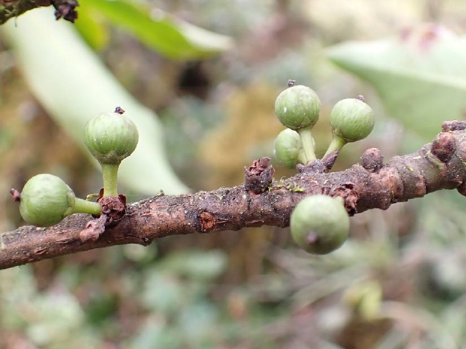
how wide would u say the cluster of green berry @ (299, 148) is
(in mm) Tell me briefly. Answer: Around 12 millimetres, I'd say.
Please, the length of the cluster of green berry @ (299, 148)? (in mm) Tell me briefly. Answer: Somewhere around 21 millimetres.
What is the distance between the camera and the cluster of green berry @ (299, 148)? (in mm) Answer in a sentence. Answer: I'd estimate 104 millimetres.
